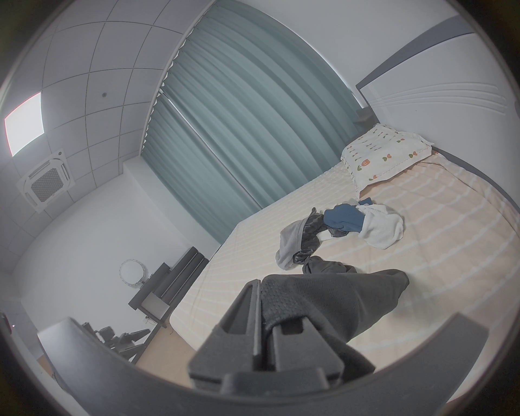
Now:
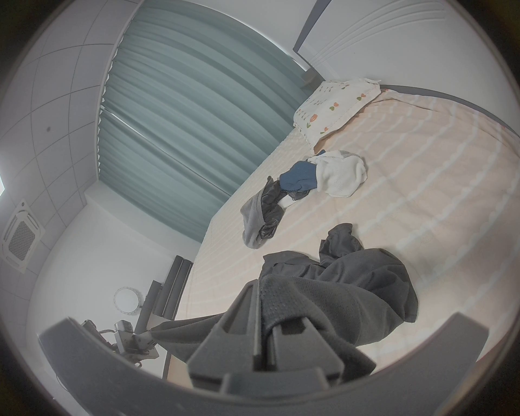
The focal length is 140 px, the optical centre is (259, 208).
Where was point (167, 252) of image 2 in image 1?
[185, 241]
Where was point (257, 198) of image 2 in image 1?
[300, 226]
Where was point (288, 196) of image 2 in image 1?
[327, 231]
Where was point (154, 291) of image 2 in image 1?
[161, 272]
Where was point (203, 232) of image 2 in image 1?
[225, 233]
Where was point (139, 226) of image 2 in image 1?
[166, 209]
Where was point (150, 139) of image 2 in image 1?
[200, 135]
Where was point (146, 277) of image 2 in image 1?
[157, 257]
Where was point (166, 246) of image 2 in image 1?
[186, 235]
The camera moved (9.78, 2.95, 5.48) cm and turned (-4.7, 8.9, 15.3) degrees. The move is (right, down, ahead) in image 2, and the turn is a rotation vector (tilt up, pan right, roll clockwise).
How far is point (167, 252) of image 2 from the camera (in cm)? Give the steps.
In image 1: (185, 241)
Lens distortion: too large to triangulate
Depth by eye ≈ 244.5 cm
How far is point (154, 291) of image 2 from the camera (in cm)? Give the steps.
In image 1: (161, 272)
Lens distortion: too large to triangulate
Depth by eye ≈ 184.5 cm
